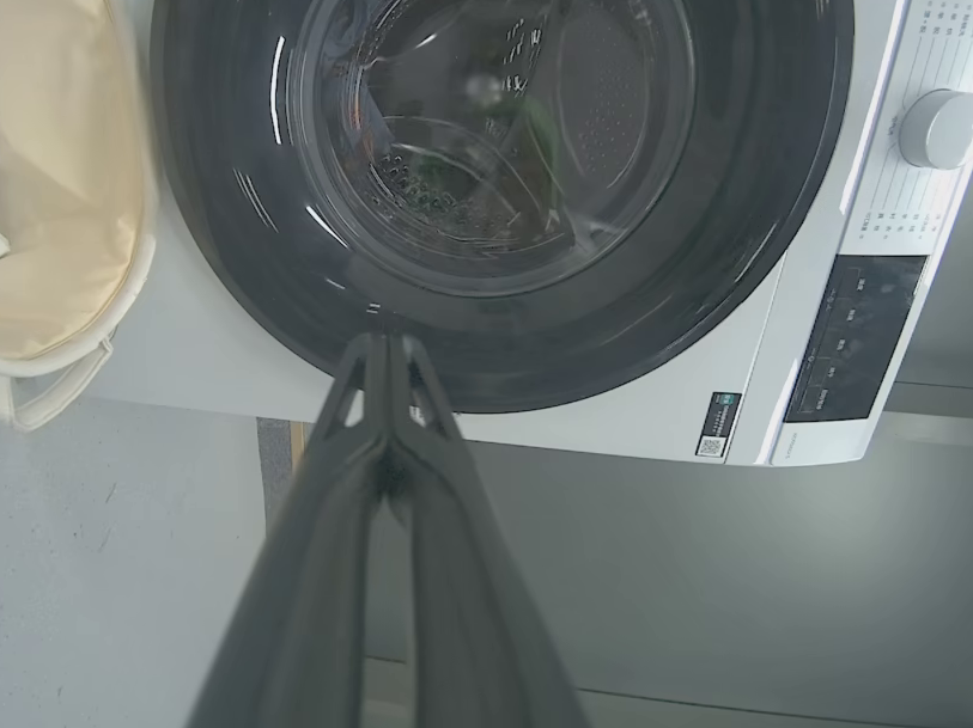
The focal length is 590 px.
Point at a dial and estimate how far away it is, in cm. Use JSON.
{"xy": [943, 126], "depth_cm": 37.1}
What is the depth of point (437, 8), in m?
0.442
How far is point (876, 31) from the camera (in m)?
0.365
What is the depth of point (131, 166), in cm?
47.7
